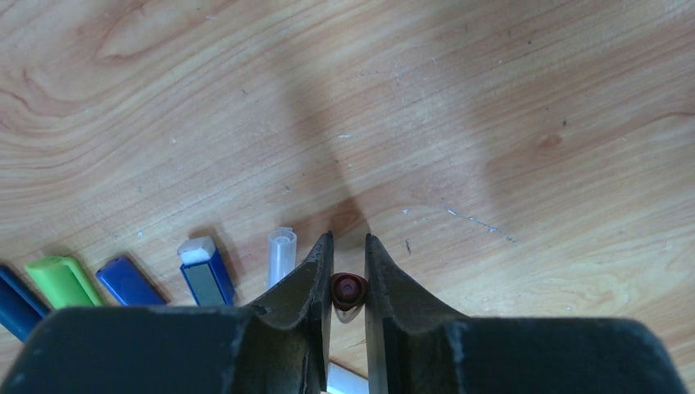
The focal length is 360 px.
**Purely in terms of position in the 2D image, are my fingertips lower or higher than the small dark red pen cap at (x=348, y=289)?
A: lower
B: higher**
B

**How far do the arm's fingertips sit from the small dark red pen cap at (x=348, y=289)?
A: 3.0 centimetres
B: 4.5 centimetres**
A

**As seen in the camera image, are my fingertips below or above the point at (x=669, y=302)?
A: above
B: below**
A

